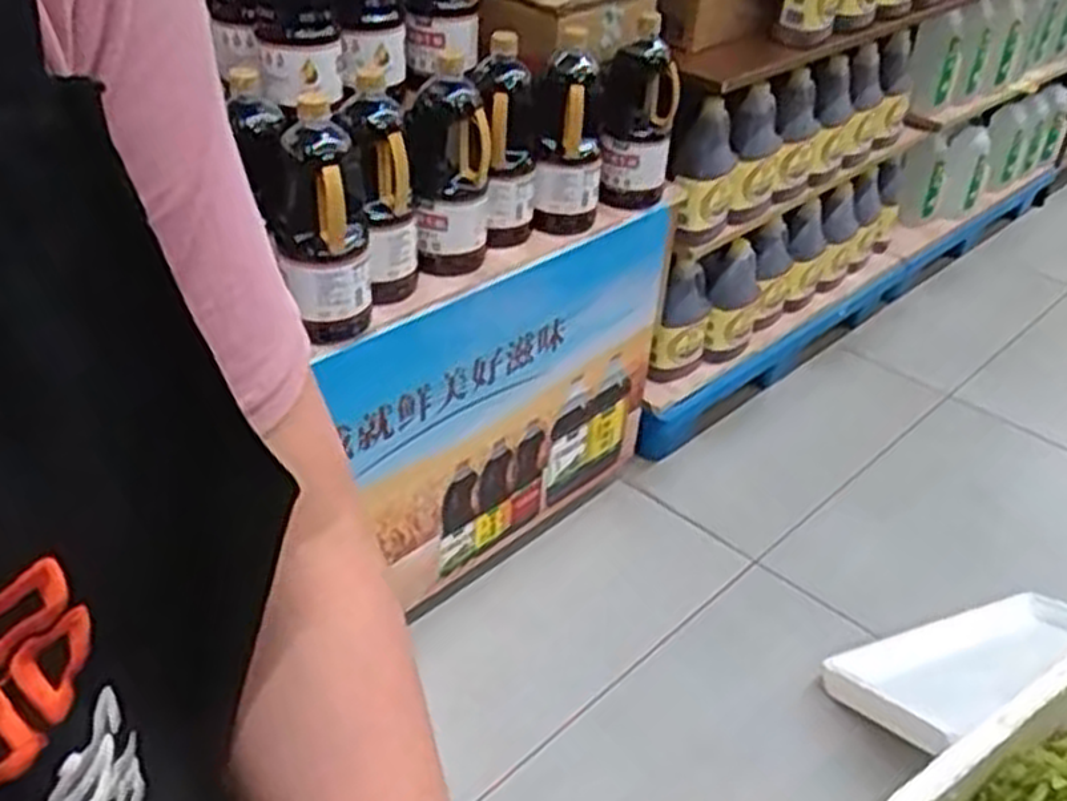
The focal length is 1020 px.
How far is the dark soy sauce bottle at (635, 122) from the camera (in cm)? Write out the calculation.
Edge pixels: (650, 34), (625, 209)
Actual size ≈ 26.4 cm
Size in pixels = √((650 - 625)² + (209 - 34)²) = 177 px
Distance = focal length · actual size / size in pixels = 1020 · 26.4 / 177 = 152.1 cm
